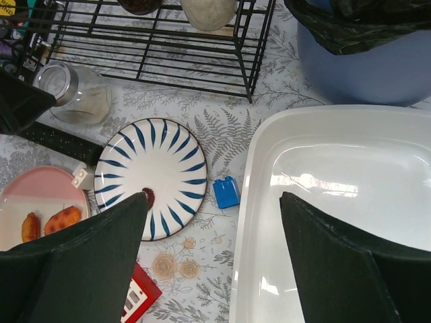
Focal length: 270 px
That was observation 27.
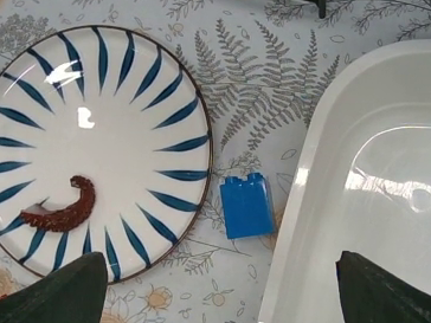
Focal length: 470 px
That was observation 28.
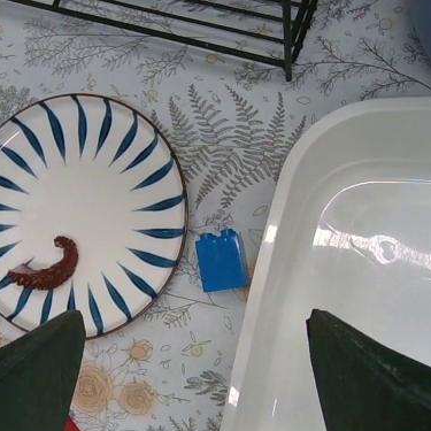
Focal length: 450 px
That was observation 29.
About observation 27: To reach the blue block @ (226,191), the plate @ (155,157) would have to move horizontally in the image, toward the right.
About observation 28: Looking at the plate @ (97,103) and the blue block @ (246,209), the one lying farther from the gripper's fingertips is the plate.
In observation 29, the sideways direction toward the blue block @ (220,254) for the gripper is right.
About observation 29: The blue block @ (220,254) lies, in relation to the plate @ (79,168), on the right side of it in the image.
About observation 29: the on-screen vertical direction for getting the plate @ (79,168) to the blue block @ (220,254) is down
